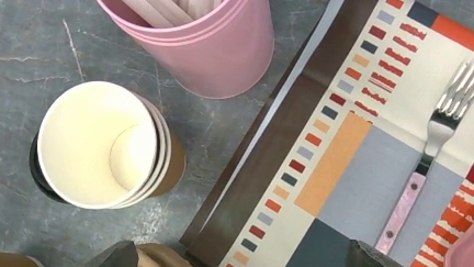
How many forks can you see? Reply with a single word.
One
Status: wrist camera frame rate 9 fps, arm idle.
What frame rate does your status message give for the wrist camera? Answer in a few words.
9 fps
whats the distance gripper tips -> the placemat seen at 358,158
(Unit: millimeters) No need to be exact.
Approx. 262 mm
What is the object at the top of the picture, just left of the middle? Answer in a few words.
A pink container holding pale items
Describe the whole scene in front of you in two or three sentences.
A grey marbled surface holds a stack of cups with a pale interior on the left and a pink container at the top. On the right, a fork with a pink handle rests on a mat patterned with colourful blocks and small squares. Dark gripper tips show along the bottom edge.
